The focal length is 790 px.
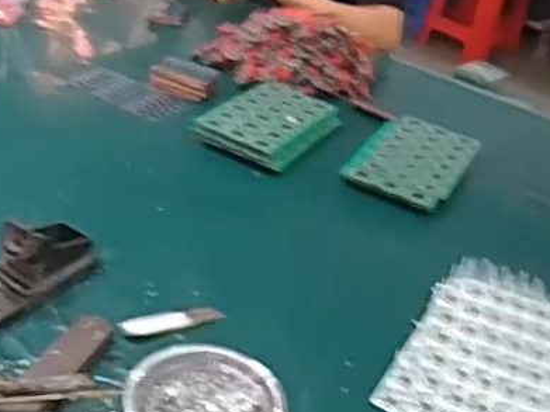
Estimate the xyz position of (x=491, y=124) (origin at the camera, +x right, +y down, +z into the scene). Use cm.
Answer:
(34.3, -12.9, 127.0)

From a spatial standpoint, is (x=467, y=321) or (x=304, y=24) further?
(x=304, y=24)

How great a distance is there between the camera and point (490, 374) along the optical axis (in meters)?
0.752

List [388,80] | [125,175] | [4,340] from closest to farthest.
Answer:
[4,340] → [125,175] → [388,80]

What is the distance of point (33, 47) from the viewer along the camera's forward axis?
4.959 feet

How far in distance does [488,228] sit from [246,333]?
23.38 inches

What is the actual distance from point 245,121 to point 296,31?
231mm

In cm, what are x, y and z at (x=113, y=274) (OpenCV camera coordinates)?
(-16.9, 7.2, 81.7)

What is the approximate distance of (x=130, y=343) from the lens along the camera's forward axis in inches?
29.10

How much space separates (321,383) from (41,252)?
11.81 inches

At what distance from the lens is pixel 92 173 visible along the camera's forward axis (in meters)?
0.974

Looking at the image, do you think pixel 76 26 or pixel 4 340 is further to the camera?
pixel 76 26

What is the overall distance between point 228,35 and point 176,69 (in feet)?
0.437

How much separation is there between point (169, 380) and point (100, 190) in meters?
0.302

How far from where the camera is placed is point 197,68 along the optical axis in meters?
1.223

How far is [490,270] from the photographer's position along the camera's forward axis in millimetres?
916

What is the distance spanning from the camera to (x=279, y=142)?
106.8cm

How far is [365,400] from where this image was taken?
74.4 cm

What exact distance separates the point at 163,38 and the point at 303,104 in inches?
20.92

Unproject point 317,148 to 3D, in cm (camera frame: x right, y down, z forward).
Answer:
(5.9, -8.1, 111.0)

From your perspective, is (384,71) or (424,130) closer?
(424,130)

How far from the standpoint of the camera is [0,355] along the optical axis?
2.289 feet

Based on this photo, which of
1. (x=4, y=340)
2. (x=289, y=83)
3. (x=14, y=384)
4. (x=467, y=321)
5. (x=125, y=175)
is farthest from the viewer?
(x=289, y=83)
